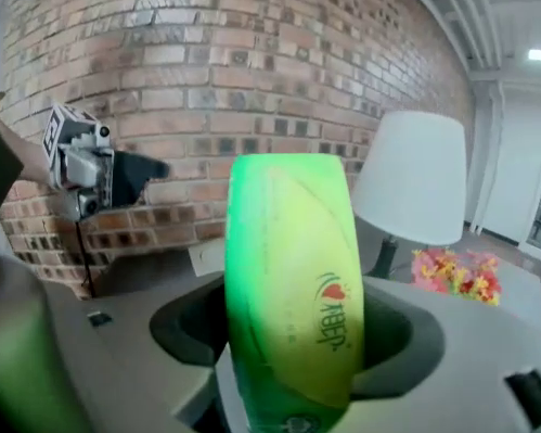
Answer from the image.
Q1. Verify: the spot at (214, 130) has smaller depth from the camera than the spot at (425, 98).
A: No
B: Yes
A1. B

Q2. Which has the larger distance to the camera, the spot at (191, 203) or the spot at (221, 257)?
A: the spot at (191, 203)
B: the spot at (221, 257)
A2. A

Q3. Where along the depth axis is the spot at (221, 240), counting from the camera?
A: 0.43 metres
B: 0.22 metres
C: 1.69 metres
D: 0.85 metres
A3. A

Q4. Taking depth into account, what's the distance between the spot at (214, 130) and the spot at (425, 98)?
A: 2.54 metres
B: 0.30 metres
C: 1.24 metres
D: 0.61 metres
A4. C

